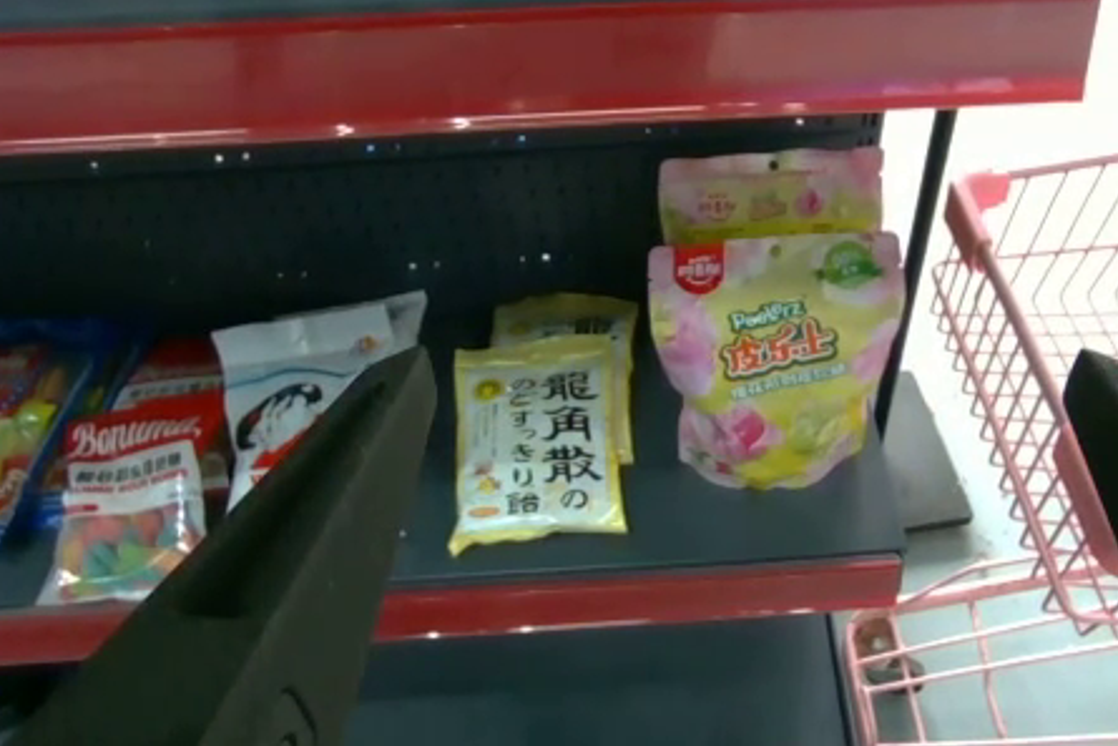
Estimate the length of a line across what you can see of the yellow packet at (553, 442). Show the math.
Actual span ≈ 11.7 cm
Edge pixels: (458, 449), (609, 438)
Apparent span = √((609 − 458)² + (449 − 438)²) = 151 px
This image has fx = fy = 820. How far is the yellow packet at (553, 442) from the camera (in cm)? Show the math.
Depth = focal length × actual span / apparent span = 820 × 11.7 / 151 = 63.5 cm
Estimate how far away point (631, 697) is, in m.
0.954
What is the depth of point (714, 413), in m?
0.587
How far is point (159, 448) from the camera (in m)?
0.628
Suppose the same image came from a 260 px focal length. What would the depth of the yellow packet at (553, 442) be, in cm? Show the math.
Depth = focal length × actual span / apparent span = 260 × 11.7 / 151 = 20.1 cm
